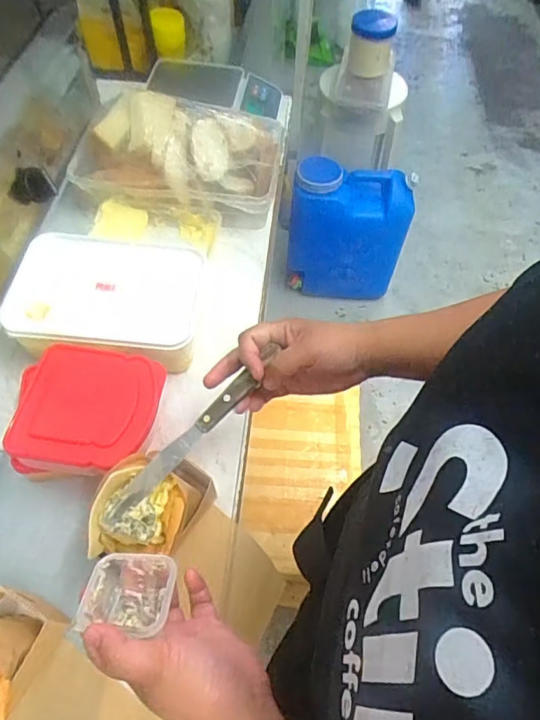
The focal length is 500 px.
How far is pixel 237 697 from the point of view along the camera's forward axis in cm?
29.5

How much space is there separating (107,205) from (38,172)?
3.98 inches

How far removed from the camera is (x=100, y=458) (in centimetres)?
45.8

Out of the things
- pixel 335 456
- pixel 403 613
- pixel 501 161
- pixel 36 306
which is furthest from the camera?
pixel 501 161

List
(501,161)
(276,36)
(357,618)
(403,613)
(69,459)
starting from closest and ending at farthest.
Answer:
(403,613) < (357,618) < (69,459) < (276,36) < (501,161)

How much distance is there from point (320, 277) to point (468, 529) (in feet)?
4.76

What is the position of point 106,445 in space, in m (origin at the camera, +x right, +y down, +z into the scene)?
(-0.153, 0.080, 0.467)

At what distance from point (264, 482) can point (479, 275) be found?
4.184 feet

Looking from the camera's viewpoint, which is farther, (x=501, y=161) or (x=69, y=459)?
(x=501, y=161)

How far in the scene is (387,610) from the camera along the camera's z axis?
184 mm

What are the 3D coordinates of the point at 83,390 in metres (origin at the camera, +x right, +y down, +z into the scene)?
(-0.186, 0.030, 0.495)

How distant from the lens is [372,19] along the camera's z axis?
1.18 m

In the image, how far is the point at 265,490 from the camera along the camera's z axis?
0.85 meters

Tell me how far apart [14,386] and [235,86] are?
63.1cm

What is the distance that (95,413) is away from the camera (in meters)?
0.48

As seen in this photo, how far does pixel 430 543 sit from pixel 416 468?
45 mm

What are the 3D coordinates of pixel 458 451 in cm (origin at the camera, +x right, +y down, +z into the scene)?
(7.4, 3.6, 19.5)

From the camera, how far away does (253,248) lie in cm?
75.3

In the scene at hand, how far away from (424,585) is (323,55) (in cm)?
265.1

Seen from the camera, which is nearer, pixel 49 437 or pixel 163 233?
pixel 49 437

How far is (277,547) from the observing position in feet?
2.62

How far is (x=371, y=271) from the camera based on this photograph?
156.6 centimetres

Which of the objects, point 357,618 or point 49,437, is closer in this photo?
point 357,618
